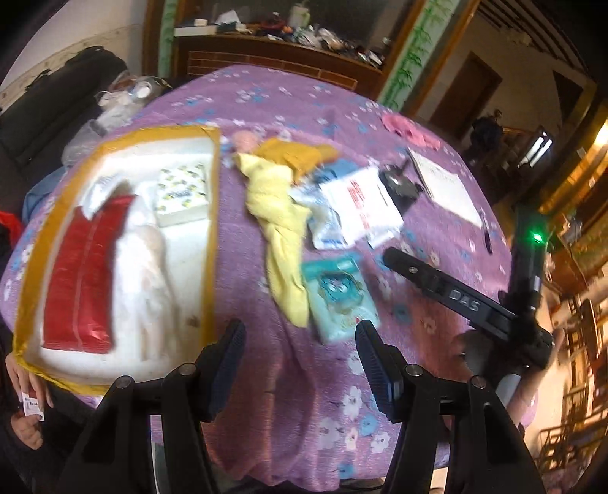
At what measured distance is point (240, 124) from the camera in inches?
11.76

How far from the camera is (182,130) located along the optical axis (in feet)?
0.786

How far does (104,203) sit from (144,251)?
4.11 inches

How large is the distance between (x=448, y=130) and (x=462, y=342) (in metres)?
4.750

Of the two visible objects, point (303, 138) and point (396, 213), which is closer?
point (396, 213)

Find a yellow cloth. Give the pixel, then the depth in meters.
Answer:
(281, 227), 0.210 meters

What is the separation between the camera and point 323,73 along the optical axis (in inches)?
36.39

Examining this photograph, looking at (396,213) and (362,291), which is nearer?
(362,291)

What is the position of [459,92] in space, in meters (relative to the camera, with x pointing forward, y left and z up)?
(2.524, -2.779, 2.953)

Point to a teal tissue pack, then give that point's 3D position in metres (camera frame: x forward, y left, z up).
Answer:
(338,296), at (0.199, -0.033, -0.030)

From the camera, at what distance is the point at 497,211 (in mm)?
1646

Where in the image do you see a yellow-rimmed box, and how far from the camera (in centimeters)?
(213,212), 21.7 centimeters

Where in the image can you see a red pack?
[81,266]

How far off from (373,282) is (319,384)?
0.124 meters

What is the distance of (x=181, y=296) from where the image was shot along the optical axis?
7.03 inches

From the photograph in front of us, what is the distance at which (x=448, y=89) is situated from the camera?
8.406 feet

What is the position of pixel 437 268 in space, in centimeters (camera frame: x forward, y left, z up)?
(28.7, -19.3, -0.8)

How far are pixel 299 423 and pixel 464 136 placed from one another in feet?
16.395

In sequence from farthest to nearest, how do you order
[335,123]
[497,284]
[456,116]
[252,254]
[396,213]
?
[456,116] → [335,123] → [497,284] → [396,213] → [252,254]

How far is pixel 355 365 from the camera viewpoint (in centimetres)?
18.2

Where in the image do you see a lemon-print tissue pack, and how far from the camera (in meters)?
[182,193], 0.202 meters

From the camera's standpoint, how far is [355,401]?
0.164 m
